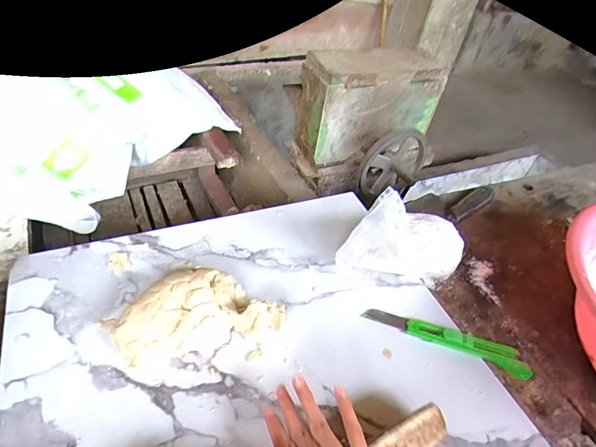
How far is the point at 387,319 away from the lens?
500 millimetres

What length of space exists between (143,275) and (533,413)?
48.3 centimetres

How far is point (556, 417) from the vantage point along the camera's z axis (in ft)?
1.48

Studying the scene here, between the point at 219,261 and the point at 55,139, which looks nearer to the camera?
the point at 219,261

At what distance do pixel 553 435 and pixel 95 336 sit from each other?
507mm

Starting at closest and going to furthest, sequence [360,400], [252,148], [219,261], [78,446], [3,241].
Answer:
[78,446] < [360,400] < [219,261] < [3,241] < [252,148]

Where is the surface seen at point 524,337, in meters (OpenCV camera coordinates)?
(0.287, 0.144, 0.515)

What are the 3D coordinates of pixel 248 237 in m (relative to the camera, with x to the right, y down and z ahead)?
(-0.070, 0.021, 0.578)

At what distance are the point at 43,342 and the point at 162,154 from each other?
66.9cm

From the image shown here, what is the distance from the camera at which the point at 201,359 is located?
0.44 meters

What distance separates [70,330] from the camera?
44.9 cm

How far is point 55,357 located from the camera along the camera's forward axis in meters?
0.43

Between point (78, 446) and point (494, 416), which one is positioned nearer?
point (78, 446)

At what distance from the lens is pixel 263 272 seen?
21.32 inches

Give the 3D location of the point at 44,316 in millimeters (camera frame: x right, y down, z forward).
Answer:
(-287, 105, 459)

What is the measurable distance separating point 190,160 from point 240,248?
637 mm

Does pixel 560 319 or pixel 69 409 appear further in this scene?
pixel 560 319

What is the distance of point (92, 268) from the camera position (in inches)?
20.19

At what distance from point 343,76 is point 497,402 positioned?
2.246ft

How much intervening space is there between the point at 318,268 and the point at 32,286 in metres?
0.35

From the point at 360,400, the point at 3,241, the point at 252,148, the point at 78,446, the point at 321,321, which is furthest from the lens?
the point at 252,148

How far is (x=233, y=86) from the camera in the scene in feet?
5.13

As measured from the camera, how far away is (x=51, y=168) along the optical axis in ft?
2.84
